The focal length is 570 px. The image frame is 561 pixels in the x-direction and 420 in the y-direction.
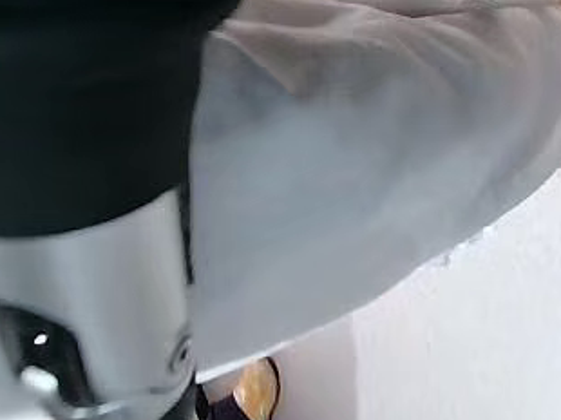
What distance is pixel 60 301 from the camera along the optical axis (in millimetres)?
78

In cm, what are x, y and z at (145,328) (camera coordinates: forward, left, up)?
(8.6, 1.9, -1.7)

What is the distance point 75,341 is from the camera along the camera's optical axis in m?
0.083

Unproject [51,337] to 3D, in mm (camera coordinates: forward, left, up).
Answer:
(82, 30, -17)

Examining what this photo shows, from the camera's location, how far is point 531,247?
0.627 m

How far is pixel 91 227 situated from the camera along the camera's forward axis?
72mm

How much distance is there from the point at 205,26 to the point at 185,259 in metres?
0.039

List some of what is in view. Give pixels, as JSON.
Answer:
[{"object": "fabric", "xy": [371, 107]}]

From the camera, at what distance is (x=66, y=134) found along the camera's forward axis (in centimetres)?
6.3

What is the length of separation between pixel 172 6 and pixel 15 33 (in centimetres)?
1.5

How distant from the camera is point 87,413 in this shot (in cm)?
9.1

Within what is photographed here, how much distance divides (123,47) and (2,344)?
5.0 centimetres

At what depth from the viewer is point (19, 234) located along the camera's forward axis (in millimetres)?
71

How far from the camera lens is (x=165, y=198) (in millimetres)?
76
